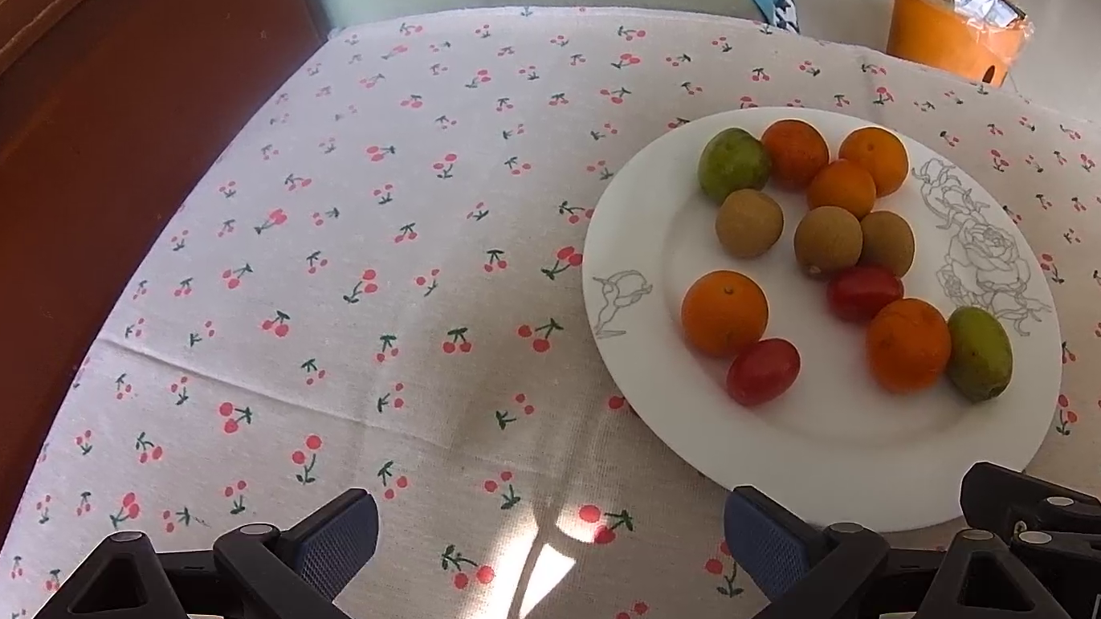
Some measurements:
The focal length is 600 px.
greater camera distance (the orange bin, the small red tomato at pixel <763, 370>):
the orange bin
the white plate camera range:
18.0 centimetres
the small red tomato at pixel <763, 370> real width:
1.9 centimetres
